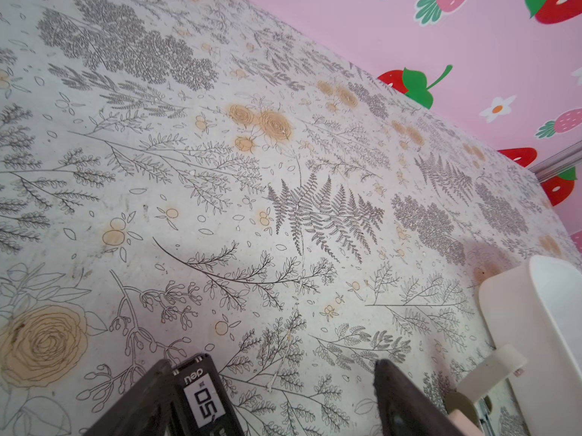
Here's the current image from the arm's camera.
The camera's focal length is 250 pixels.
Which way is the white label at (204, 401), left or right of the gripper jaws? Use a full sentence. The white label at (204, 401) is positioned to the gripper's left.
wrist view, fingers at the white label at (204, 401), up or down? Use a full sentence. For pointing at the white label at (204, 401), the required shift in the wrist image is down.
